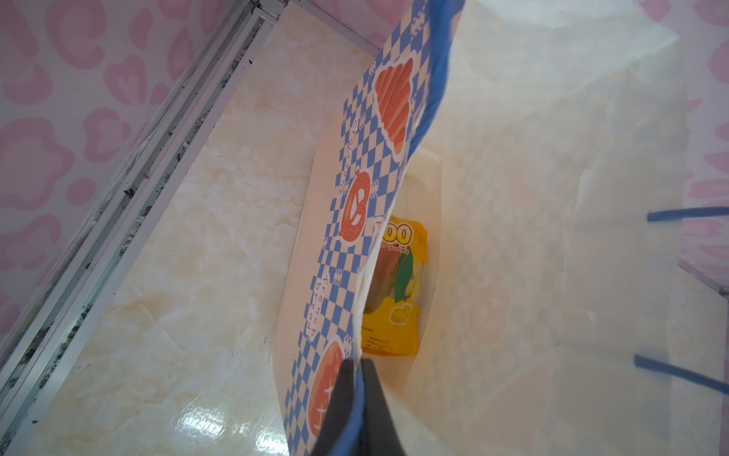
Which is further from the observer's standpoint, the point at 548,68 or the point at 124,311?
the point at 124,311

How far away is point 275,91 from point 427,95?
350mm

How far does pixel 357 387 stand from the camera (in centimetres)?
7.7

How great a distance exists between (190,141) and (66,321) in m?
0.24

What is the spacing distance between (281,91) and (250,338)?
1.019ft

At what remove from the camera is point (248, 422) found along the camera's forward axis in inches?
11.81

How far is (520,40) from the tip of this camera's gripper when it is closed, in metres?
0.16

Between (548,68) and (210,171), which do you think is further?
(210,171)

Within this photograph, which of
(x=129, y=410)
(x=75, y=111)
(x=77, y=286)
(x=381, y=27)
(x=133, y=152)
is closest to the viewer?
(x=75, y=111)

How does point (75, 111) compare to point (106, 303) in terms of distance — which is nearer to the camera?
point (75, 111)

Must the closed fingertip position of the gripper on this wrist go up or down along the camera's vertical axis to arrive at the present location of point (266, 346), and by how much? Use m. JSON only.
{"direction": "down", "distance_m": 0.086}

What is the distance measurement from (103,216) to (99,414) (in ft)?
0.69

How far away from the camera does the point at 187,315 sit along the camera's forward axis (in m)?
0.30

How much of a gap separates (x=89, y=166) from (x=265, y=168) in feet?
0.63

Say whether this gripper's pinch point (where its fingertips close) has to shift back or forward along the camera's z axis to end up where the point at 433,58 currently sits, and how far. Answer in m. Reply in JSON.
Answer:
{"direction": "back", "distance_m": 0.023}

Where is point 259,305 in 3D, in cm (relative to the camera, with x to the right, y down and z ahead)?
(-12.0, 9.0, 31.9)

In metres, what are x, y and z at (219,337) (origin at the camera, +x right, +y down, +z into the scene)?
(-0.162, 0.122, 0.303)

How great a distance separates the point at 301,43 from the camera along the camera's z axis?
0.38 m

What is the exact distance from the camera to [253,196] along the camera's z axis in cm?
33.3

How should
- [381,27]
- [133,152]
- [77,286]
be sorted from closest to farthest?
[77,286], [133,152], [381,27]

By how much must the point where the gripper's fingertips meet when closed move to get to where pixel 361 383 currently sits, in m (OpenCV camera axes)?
(0.003, -0.006, -0.015)

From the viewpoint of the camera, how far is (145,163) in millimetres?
340

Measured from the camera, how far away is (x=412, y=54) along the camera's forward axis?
81 mm

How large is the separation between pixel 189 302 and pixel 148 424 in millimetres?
123

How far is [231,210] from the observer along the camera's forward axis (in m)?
0.32

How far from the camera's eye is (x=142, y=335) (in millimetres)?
283

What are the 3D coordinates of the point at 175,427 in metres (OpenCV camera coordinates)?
(-0.199, 0.206, 0.281)
